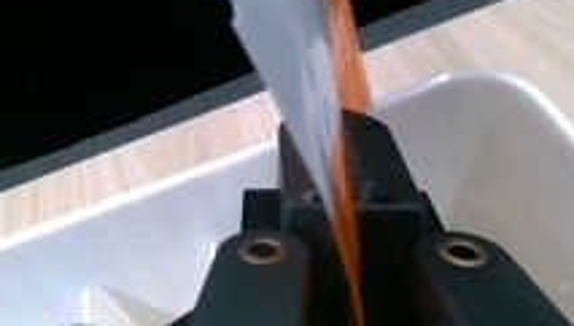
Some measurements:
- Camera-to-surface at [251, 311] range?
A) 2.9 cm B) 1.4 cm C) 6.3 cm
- C
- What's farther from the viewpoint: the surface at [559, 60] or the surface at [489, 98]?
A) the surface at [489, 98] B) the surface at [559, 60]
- B
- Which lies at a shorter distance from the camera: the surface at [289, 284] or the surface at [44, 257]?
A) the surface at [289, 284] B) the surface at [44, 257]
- A
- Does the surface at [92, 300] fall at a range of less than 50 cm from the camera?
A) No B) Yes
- B
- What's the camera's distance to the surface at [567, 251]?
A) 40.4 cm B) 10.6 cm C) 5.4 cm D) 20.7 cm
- D
